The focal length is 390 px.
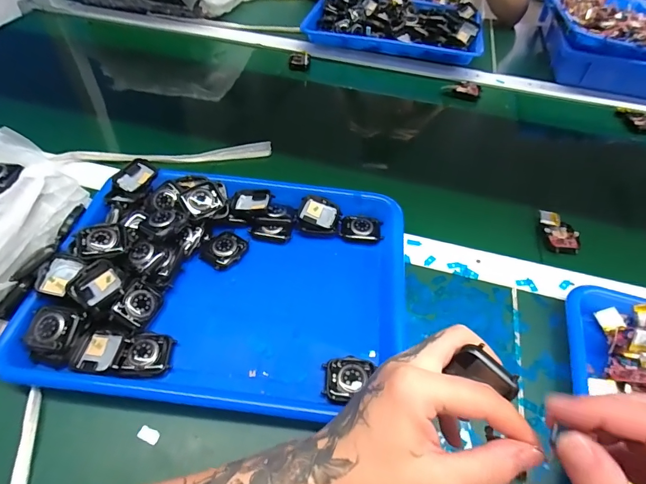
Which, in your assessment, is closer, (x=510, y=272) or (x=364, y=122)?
(x=510, y=272)

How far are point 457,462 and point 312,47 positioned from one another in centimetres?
71.4

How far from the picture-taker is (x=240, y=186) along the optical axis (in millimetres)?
441

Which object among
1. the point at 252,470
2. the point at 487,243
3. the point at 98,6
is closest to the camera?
the point at 252,470

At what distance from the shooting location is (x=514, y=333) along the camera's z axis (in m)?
0.376

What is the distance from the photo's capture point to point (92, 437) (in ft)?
0.998

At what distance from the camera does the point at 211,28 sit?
76.6 cm

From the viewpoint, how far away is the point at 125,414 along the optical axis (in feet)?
1.041

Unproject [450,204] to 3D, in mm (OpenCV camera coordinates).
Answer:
(361, -107, 1102)

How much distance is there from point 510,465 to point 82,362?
1.076 feet

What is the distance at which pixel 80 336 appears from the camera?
0.335m

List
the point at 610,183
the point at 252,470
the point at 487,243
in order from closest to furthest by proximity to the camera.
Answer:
the point at 252,470
the point at 487,243
the point at 610,183

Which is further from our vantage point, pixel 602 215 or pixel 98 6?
pixel 602 215

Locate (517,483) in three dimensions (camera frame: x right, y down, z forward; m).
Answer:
(0.147, 0.182, 0.295)

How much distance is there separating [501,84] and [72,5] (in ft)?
2.740

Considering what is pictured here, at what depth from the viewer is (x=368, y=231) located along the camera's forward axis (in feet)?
1.408

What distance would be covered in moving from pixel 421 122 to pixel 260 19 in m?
0.443

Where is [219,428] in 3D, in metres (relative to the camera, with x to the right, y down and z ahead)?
(-0.084, 0.151, 0.316)

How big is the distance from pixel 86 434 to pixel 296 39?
68.7cm

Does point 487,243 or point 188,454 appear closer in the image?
point 188,454

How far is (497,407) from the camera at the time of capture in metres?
0.209

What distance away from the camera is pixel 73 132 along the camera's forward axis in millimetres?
920

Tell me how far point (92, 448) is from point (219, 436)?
0.095 m
